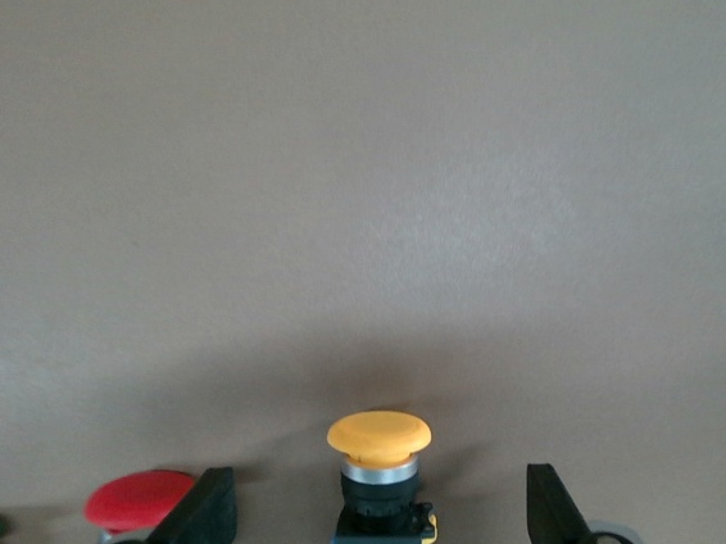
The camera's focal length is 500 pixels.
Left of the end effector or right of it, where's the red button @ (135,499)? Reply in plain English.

Left, no doubt.

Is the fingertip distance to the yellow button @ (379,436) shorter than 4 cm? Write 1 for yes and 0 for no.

1

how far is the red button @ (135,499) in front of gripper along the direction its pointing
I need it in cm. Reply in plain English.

Close to 2.6 cm.

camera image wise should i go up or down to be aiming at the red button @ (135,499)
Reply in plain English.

In the picture, down.

